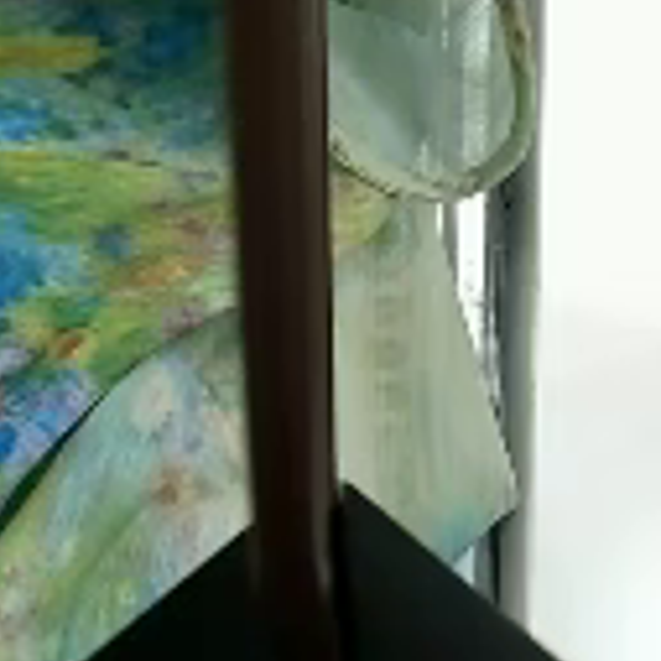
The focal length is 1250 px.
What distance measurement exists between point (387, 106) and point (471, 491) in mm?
97

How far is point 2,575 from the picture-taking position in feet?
0.806

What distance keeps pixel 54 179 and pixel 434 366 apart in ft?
0.351

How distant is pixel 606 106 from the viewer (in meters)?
0.348

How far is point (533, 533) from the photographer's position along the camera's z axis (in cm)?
32.7

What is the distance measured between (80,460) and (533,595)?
137 millimetres

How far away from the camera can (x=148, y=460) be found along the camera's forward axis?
0.249 metres

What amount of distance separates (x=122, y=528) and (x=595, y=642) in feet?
0.470

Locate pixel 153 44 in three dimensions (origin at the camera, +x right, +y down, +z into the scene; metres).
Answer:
(-0.038, -0.062, 0.269)

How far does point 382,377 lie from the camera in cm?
30.4

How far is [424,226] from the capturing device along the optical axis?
0.313m

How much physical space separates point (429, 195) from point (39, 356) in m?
0.107

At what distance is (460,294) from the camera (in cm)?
32.7

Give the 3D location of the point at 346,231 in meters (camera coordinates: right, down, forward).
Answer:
(0.004, -0.023, 0.296)

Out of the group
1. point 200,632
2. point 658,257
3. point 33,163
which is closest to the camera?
point 200,632

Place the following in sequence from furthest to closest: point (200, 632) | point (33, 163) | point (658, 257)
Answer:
point (658, 257) → point (33, 163) → point (200, 632)

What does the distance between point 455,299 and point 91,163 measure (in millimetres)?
103

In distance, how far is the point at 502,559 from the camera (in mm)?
326

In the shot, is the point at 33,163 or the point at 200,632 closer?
the point at 200,632

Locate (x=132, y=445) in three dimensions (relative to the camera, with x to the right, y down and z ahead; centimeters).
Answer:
(-3.9, 2.3, 24.7)

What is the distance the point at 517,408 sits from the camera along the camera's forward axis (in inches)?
12.99

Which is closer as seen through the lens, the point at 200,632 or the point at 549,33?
the point at 200,632

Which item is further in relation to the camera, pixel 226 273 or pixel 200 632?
pixel 226 273
